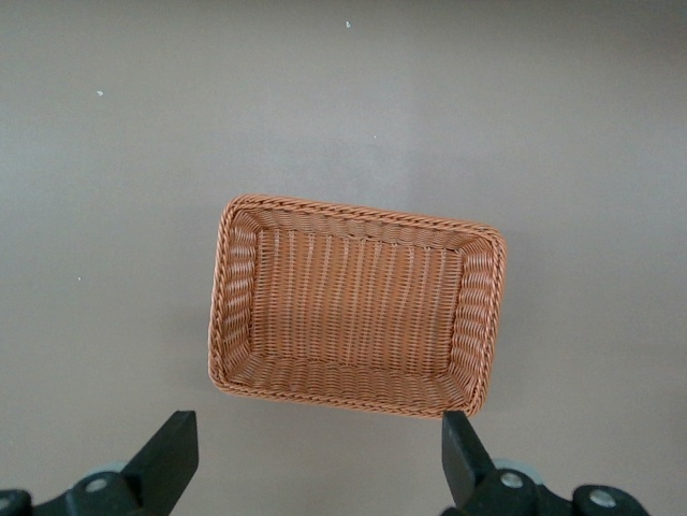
At its longest, the brown wicker basket measures roughly 34.0 cm.
Edge to edge, the brown wicker basket spans 24.2 cm.
From the viewpoint of this photo, the brown wicker basket is 55.8 cm away.
